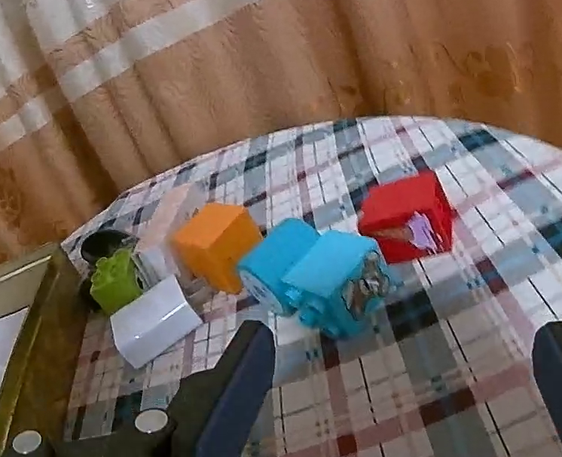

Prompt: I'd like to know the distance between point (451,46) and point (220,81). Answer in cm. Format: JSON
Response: {"value_cm": 28.4}

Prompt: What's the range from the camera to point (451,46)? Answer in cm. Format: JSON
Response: {"value_cm": 50.9}

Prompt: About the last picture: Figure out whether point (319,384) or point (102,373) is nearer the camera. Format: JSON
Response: {"value": "point (319,384)"}

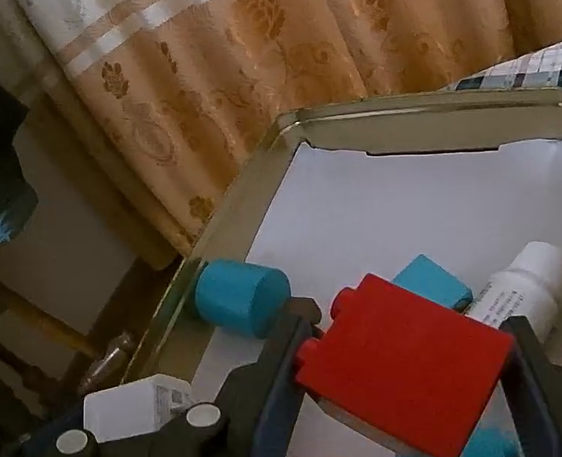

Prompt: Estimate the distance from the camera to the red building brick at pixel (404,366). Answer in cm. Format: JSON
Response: {"value_cm": 9.2}

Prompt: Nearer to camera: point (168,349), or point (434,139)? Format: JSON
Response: {"value": "point (168,349)"}

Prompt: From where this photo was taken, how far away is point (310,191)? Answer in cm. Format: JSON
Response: {"value_cm": 30.7}

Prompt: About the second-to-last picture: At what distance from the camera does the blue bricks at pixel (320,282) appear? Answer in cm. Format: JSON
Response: {"value_cm": 20.4}

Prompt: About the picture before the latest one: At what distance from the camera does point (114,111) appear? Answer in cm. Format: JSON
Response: {"value_cm": 49.4}

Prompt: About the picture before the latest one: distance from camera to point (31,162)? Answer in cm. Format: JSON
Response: {"value_cm": 57.6}

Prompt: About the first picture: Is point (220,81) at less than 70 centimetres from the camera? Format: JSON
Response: {"value": true}

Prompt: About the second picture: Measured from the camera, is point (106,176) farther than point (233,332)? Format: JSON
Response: {"value": true}

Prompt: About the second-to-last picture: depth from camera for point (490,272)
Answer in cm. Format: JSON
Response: {"value_cm": 19.3}

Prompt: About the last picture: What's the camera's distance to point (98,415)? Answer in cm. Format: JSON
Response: {"value_cm": 17.0}

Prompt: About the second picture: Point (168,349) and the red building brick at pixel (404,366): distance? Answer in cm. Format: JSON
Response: {"value_cm": 17.4}

